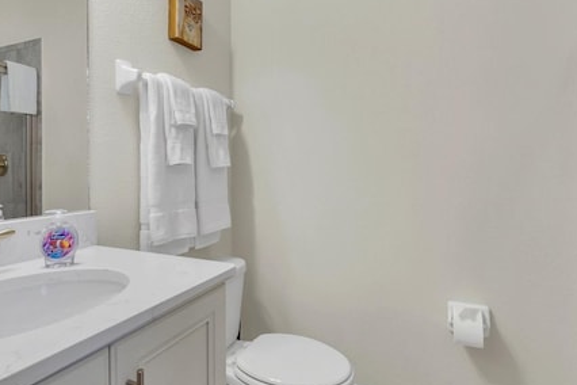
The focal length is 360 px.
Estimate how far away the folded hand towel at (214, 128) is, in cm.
154.7
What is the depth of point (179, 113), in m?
1.335
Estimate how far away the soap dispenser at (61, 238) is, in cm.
91.7
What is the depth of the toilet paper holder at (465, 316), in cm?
138.6
